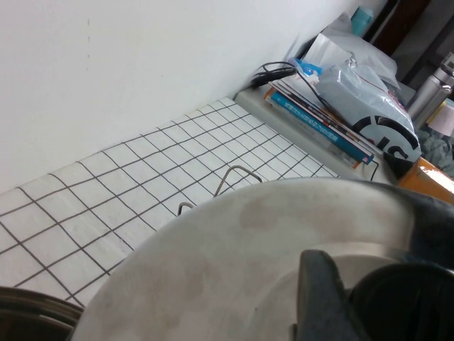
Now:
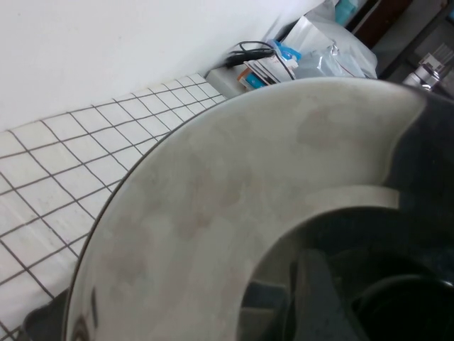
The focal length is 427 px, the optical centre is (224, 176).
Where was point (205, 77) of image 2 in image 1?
[234, 99]
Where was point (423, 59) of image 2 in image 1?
[445, 58]
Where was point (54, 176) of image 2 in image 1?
[119, 196]
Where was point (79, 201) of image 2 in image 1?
[140, 216]
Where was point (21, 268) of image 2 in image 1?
[102, 272]
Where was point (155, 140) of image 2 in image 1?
[196, 159]
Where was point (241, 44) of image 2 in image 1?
[264, 66]
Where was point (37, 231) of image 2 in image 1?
[111, 241]
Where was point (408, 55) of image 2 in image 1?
[429, 57]
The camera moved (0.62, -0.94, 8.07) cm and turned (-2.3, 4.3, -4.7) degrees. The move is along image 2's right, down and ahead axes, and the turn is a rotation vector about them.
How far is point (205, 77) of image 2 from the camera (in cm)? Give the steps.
Match in image 1: (234, 99)
Lens distortion: small
Corrected for the turn = (234, 99) rotated by (2.3, -4.3, 4.7) degrees = (209, 81)
Shift in x = 209 − 205 = 4 px, too small to triangulate
Depth ≈ 94.5 cm
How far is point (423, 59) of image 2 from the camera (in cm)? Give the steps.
Match in image 1: (445, 58)
Lens distortion: small
Corrected for the turn = (445, 58) rotated by (2.3, -4.3, 4.7) degrees = (417, 61)
Shift in x = 417 − 423 = -6 px, too small to triangulate
Depth ≈ 236.4 cm
